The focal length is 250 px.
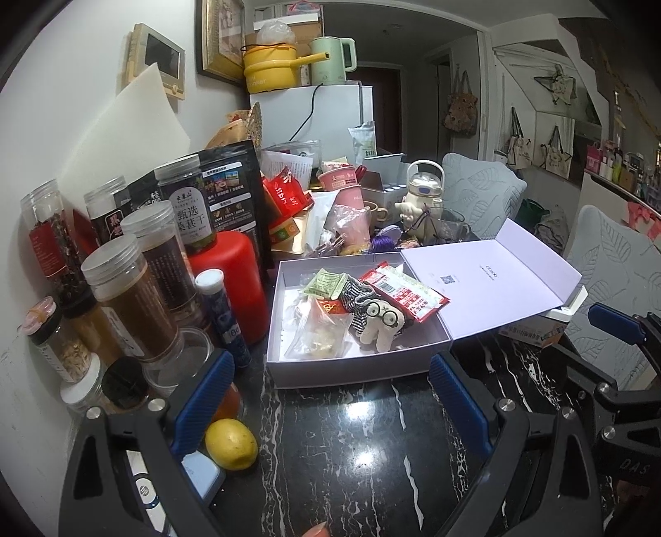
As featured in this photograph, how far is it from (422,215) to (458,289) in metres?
0.207

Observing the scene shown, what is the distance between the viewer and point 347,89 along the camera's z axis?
2.703 ft

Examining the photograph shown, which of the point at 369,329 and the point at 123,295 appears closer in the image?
the point at 123,295

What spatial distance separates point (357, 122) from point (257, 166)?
29.48 inches

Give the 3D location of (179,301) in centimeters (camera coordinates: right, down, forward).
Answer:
(-15.6, 2.3, 23.0)

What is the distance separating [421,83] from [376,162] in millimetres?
3183

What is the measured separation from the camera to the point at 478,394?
0.072 meters

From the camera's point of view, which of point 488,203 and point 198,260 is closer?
point 198,260

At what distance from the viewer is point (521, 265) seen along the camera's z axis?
1.196 ft

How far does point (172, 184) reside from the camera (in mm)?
229

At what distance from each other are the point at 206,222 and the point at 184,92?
0.473 metres

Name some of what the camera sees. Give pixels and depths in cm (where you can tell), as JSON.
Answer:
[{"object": "clear bag", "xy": [319, 339]}, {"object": "red canister", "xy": [231, 281], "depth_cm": 29.5}, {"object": "red snack packet", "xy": [403, 295], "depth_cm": 34.7}, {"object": "white kettle-shaped bottle", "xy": [422, 198], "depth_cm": 54.5}, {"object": "lemon", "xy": [231, 444], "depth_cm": 19.3}, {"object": "blue tube", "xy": [220, 314], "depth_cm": 27.1}]

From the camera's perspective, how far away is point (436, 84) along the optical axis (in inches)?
88.57

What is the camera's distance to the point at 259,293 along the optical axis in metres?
0.352

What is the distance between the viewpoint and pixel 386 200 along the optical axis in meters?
0.629

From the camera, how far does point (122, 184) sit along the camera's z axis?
7.94 inches

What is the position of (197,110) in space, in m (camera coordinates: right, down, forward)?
(-0.386, -0.495, 0.549)

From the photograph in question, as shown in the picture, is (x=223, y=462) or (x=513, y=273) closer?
(x=223, y=462)
